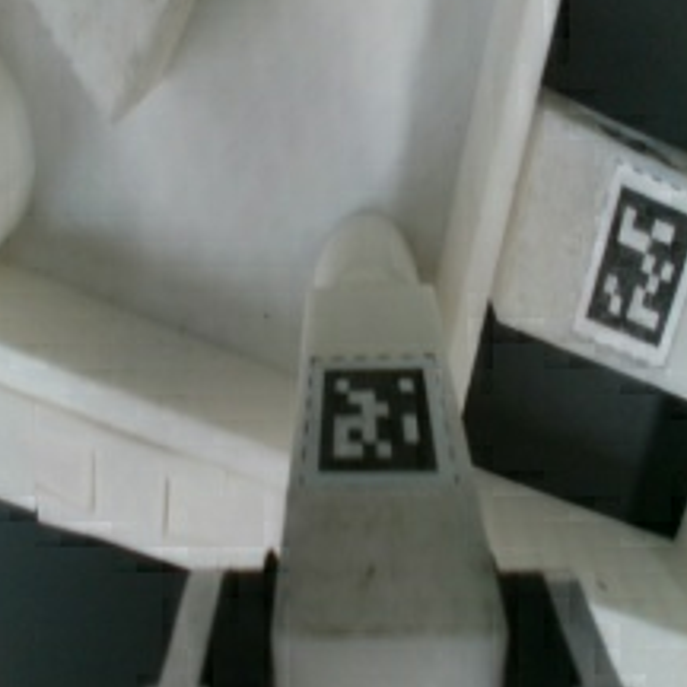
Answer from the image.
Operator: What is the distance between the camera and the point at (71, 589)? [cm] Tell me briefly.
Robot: 18.3 cm.
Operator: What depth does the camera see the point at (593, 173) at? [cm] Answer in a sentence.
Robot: It's about 11.4 cm away.
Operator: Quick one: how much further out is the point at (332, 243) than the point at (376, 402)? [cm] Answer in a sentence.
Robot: My estimate is 5.8 cm.
